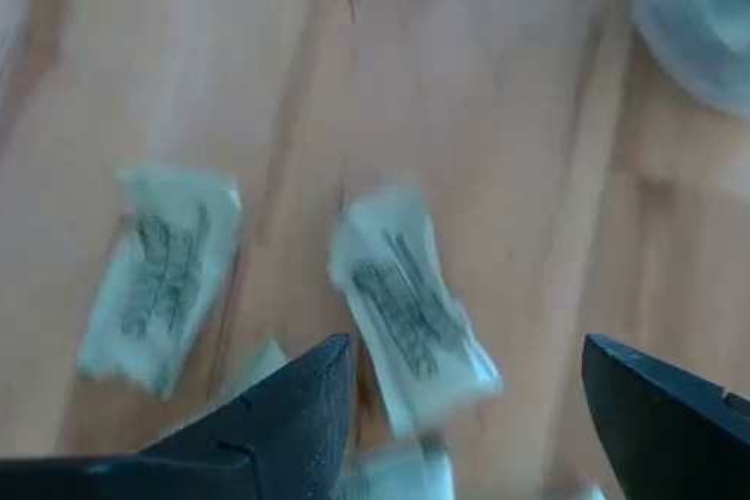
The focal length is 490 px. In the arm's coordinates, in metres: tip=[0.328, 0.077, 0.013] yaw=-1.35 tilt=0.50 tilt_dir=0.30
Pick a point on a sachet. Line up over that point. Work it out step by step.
Sachet: pixel (409, 307)
Going straight down, the gripper lands at: (471, 350)
Offset right in the image ~ -0.017 m
Offset up in the image ~ 0.012 m
Image right, in the arm's axes = (cos(yaw), sin(yaw)) = (cos(-1.35), sin(-1.35)) = (0.219, -0.976)
Image up, in the arm's axes = (-sin(yaw), cos(yaw)) = (0.976, 0.219)
Move = offset right * image right + offset up * image up = -0.017 * (0.219, -0.976) + 0.012 * (0.976, 0.219) = (0.008, 0.019) m
New position = tip + move = (0.328, 0.077) + (0.008, 0.019) = (0.336, 0.096) m
Length of the move = sqrt(0.008**2 + 0.019**2) = 0.021 m
Already lined up (within 0.02 m)? 0.021 >= 0.02, so no
